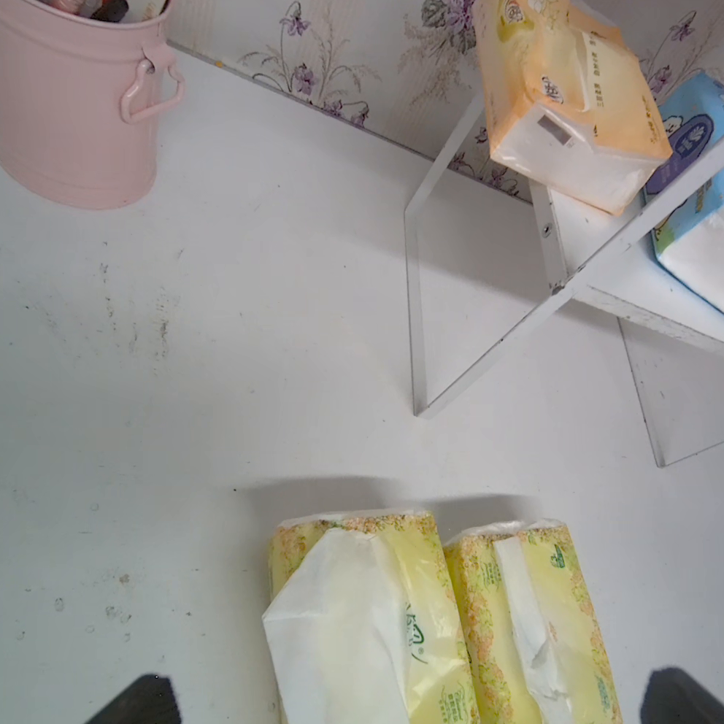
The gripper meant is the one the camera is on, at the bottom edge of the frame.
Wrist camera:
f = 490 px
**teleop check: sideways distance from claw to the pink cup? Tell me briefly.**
About 17.4 cm left.

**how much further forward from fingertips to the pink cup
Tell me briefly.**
I'd say 23.1 cm.

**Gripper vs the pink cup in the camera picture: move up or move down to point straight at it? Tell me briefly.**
Direction: up.

